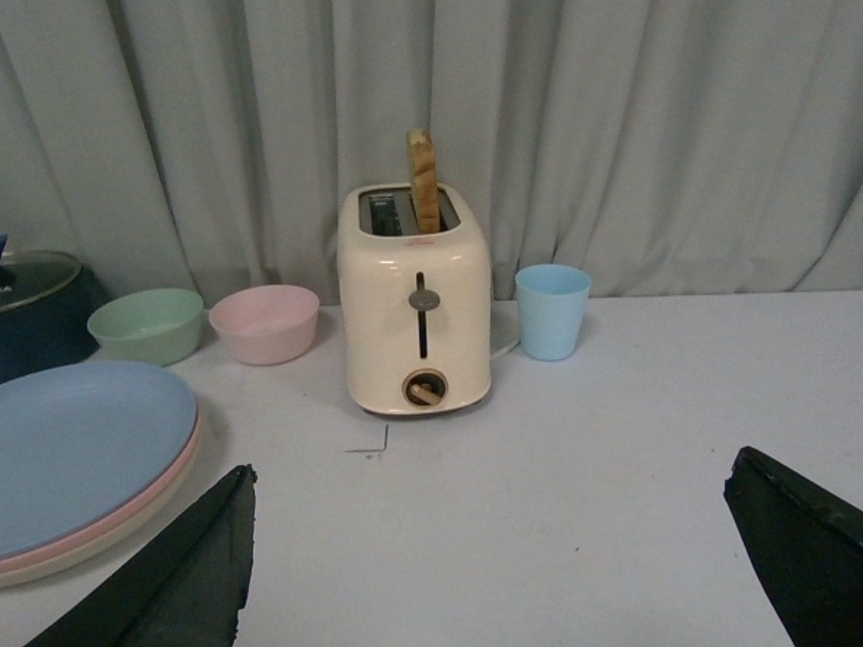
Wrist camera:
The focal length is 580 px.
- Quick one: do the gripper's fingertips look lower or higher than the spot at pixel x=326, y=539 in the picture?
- higher
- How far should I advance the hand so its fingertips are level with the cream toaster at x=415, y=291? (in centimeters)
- 33.1 cm
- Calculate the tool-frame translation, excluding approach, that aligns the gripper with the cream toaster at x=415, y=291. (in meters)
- left: 0.014 m, down: 0.123 m
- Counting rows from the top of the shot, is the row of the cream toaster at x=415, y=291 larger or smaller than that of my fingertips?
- smaller
